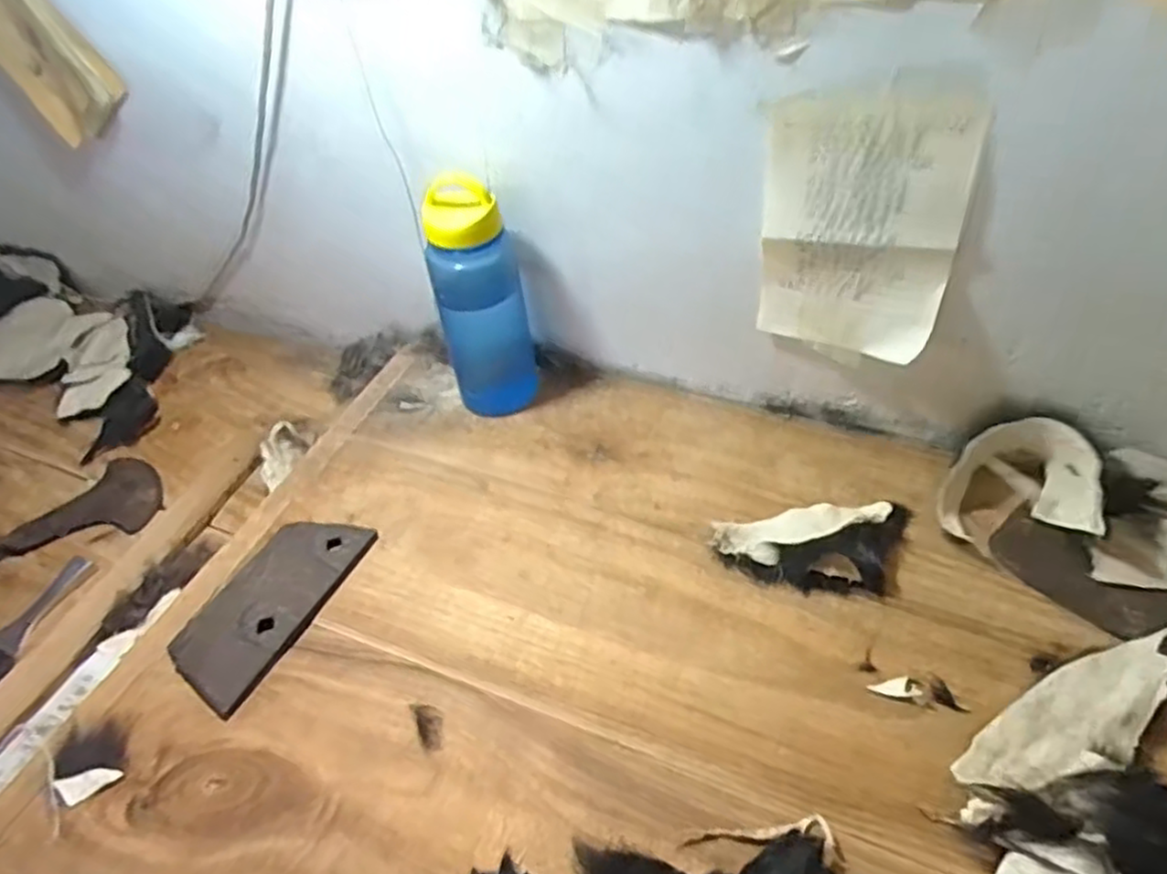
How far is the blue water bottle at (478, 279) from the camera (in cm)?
68.0
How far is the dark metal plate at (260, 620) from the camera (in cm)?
59.8
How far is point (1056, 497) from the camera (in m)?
0.546
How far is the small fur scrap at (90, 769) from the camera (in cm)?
51.9
